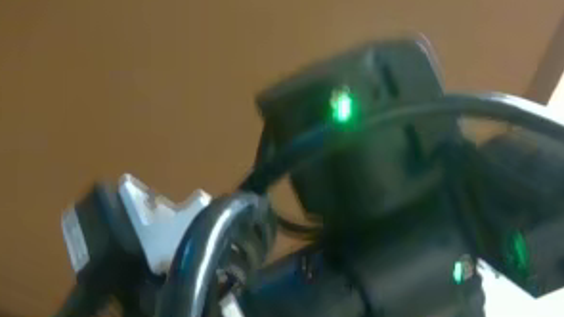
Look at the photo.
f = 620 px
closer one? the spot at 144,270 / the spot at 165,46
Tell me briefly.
The spot at 144,270, I think.

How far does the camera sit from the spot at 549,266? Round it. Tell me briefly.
0.27 meters, roughly.

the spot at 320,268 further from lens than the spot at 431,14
No.

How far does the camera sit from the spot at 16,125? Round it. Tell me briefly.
Estimated at 0.85 meters.

